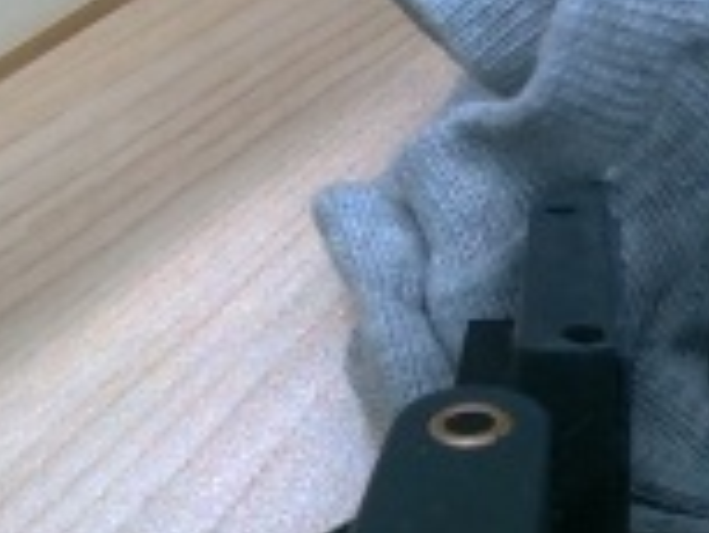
the spot at pixel column 136, row 433 depth from viewpoint = 0.124 meters
camera range to the spot at pixel column 132, row 122 = 0.151 meters
Euclidean distance the spot at pixel column 266, row 359 to the spot at pixel column 132, row 122 = 0.045 meters
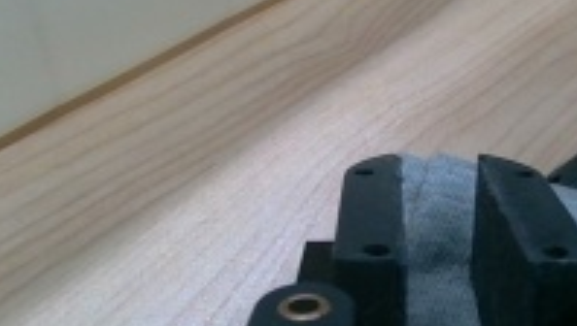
the spot at pixel column 10, row 53 depth from viewpoint = 0.145 meters
camera range to the spot at pixel column 488, row 321 = 0.086 meters
Euclidean distance the spot at pixel column 118, row 190 to the spot at pixel column 415, row 149 = 0.075 meters
